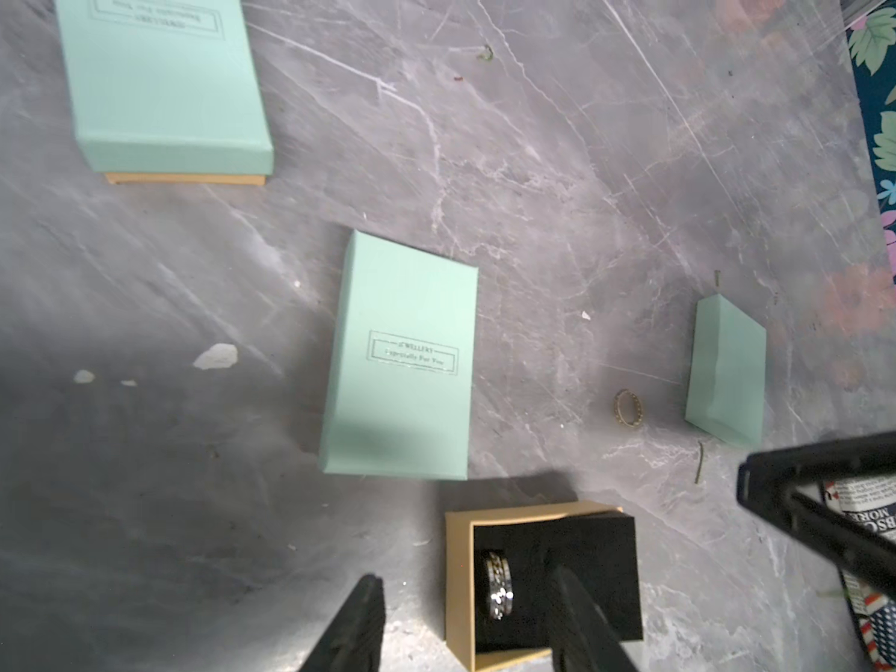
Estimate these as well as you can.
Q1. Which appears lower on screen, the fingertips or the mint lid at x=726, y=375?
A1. The fingertips

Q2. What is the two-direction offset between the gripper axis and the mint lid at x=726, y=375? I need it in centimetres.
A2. 15.5 centimetres to the right / 3.1 centimetres down

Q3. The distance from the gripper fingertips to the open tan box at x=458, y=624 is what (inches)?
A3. Roughly 2.8 inches

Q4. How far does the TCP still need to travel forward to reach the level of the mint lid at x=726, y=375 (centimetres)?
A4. Roughly 15.7 centimetres

